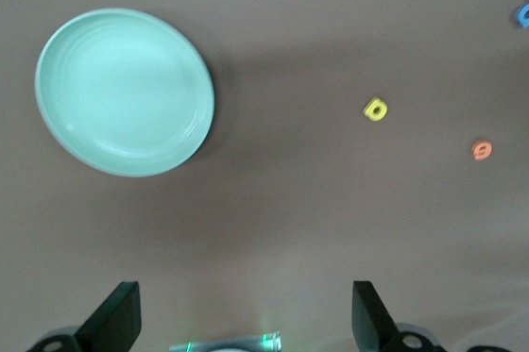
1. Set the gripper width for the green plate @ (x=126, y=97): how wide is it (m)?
about 0.197m
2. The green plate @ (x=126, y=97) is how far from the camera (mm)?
about 438mm
